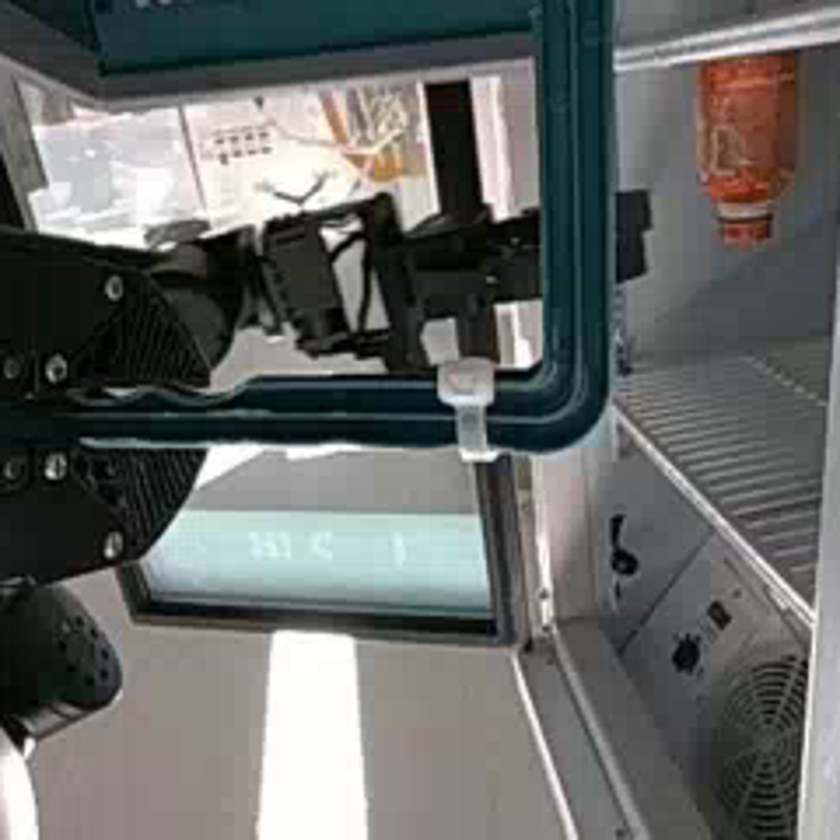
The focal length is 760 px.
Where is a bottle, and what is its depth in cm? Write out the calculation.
Location: (747, 85)
Edge pixels: (698, 150), (796, 150)
Size in the image = 796 - 698 = 98 px
True size: about 6.4 cm
Depth = focal length * true size / size in the image = 760 * 6.4 / 98 = 49.6 cm
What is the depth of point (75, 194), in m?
0.839
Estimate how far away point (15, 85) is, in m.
0.801
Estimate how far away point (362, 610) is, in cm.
93.5
